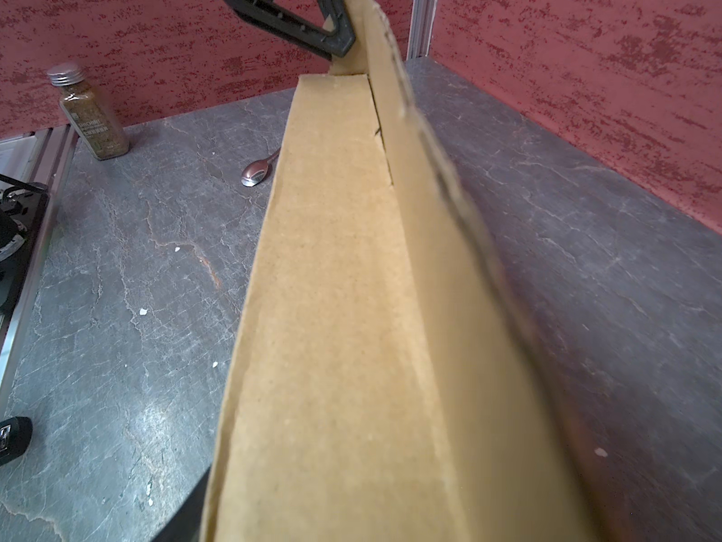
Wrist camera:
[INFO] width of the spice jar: 2.2 in
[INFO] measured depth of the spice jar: 16.8 in
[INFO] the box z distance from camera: 2.5 in
